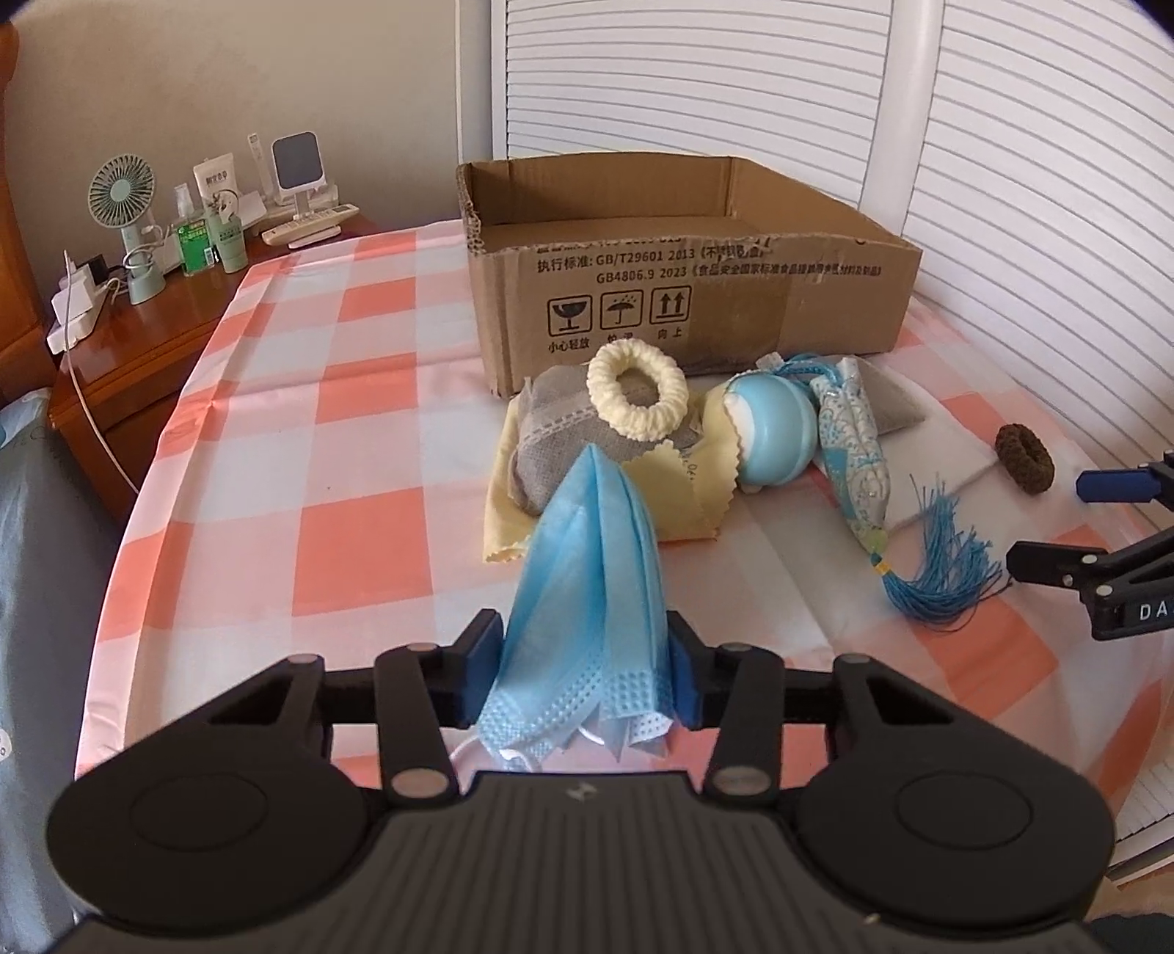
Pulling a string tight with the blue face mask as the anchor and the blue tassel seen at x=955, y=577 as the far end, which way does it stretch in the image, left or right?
right
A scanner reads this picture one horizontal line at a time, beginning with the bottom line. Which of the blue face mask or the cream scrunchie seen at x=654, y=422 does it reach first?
the blue face mask
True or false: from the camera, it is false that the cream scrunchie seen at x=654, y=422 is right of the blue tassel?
true
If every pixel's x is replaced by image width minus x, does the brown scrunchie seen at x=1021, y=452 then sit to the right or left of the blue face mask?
left
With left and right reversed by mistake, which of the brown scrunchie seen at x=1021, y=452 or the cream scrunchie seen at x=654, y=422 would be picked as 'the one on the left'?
the brown scrunchie
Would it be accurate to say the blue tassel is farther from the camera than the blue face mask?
yes
